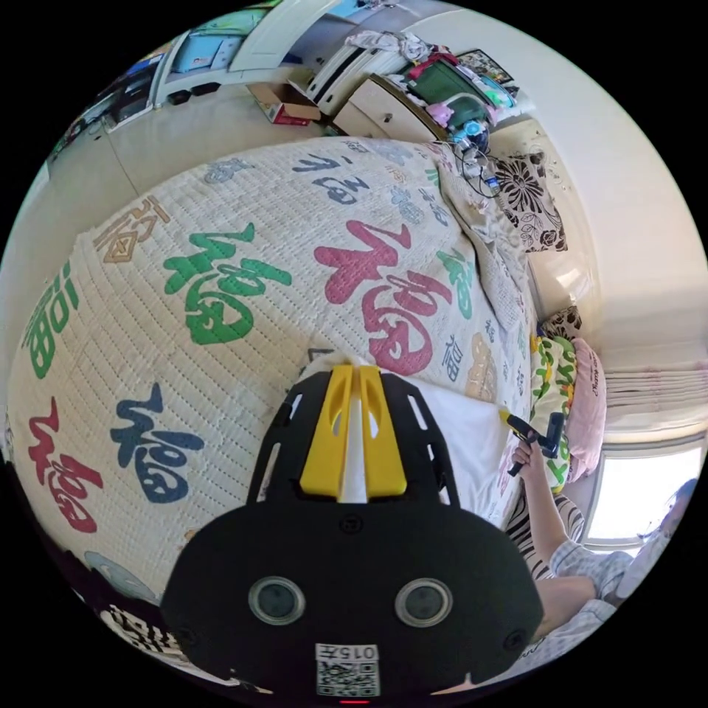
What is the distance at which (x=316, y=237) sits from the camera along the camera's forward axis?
20.8 centimetres

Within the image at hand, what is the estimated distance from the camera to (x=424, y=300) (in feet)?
0.97

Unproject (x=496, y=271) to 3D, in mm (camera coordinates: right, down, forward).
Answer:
(372, -234, 445)

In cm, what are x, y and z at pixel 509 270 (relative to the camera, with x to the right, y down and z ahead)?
(69.3, -40.7, 73.3)

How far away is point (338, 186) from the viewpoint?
0.770ft

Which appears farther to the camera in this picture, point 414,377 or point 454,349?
point 454,349

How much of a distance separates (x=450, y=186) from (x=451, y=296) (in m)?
0.42

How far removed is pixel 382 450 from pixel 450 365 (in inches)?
11.87

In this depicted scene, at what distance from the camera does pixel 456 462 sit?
1.038ft

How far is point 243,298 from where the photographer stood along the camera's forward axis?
16.0 centimetres

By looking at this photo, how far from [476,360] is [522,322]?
0.63 m

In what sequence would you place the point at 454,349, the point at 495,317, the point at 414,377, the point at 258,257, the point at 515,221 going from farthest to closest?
the point at 515,221 > the point at 495,317 > the point at 454,349 > the point at 414,377 > the point at 258,257

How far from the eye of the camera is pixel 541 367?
2.711ft

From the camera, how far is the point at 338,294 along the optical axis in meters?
0.22

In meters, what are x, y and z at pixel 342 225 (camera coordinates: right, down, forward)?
(-0.018, -0.171, 0.230)

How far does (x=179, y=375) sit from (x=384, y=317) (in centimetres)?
22.2

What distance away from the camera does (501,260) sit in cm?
69.6

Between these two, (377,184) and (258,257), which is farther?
(377,184)

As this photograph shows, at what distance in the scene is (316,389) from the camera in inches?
3.93

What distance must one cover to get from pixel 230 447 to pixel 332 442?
0.12 metres

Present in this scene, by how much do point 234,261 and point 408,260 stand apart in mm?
248

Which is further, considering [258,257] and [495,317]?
[495,317]

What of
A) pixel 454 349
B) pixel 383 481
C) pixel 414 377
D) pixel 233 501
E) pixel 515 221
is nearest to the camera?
pixel 383 481
